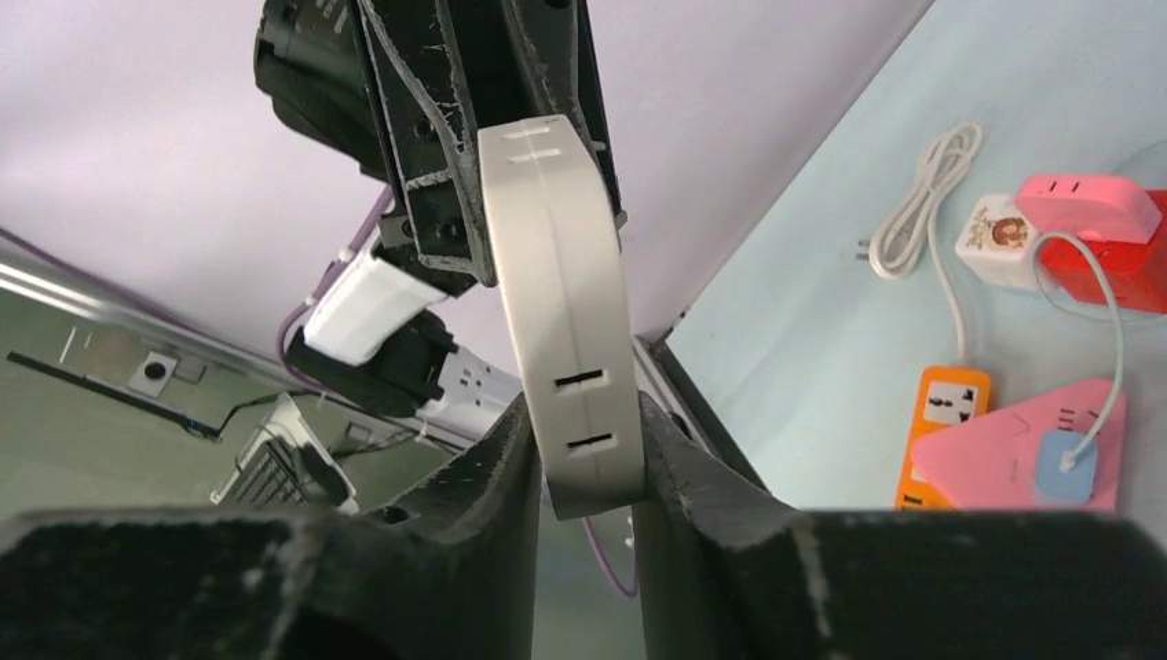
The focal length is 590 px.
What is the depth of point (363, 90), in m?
0.249
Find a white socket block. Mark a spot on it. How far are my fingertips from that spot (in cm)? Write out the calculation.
Where the fingertips would meet: pixel (586, 400), depth ≈ 14.9 cm
White socket block: pixel (998, 237), depth ≈ 44.2 cm
Forward = object depth - fingertip depth = 44.2 - 14.9 = 29.3 cm
Right of the fingertips ≈ 31.0 cm
Down from the fingertips ≈ -8.9 cm
Straight-line distance = √(forward² + right² + down²) = √(29.3² + 31.0² + (-8.9)²) = 43.6 cm
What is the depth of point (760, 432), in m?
0.662
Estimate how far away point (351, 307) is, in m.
0.419
